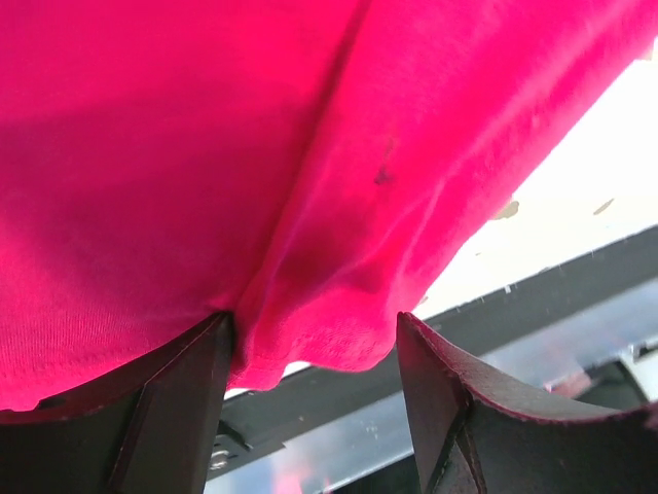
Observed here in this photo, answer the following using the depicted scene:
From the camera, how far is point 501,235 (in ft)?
0.62

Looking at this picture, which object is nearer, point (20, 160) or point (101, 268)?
point (20, 160)

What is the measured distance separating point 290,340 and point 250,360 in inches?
0.70

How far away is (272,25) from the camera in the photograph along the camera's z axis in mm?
84

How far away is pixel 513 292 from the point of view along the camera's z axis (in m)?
0.26

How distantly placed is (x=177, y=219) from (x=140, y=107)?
32 mm

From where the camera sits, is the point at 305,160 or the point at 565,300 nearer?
the point at 305,160

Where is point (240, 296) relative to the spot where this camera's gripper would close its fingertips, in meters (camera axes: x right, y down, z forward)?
(-0.024, -0.009, -0.015)

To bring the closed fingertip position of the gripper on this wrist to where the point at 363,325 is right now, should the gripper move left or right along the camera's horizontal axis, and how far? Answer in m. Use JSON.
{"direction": "right", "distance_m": 0.019}

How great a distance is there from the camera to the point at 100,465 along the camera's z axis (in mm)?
62

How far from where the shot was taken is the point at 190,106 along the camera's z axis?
0.294ft

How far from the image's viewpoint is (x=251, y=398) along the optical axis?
0.22 meters

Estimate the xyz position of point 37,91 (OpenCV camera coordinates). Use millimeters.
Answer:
(-58, -31, 77)

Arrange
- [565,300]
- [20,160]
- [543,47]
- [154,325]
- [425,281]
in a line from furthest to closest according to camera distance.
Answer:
1. [565,300]
2. [425,281]
3. [154,325]
4. [543,47]
5. [20,160]

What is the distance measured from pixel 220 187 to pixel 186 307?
45mm

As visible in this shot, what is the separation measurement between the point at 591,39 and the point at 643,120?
7.3 centimetres

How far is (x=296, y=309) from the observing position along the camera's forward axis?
136mm

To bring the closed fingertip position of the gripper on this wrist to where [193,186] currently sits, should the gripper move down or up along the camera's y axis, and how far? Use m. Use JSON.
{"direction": "up", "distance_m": 0.041}

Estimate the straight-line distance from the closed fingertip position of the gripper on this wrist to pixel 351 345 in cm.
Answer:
2.1

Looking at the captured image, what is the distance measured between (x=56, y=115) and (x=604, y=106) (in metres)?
0.17

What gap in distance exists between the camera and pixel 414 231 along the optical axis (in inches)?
5.24

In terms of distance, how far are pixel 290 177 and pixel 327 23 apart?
0.04 metres

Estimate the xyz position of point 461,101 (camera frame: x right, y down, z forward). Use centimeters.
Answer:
(3.5, -4.1, 11.0)

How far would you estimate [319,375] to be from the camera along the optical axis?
0.23 metres

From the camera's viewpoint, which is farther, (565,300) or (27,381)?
(565,300)

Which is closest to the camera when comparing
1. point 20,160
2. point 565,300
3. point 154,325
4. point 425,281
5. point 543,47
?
point 20,160

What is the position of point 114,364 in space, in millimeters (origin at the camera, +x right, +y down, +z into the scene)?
(-73, 38, 130)
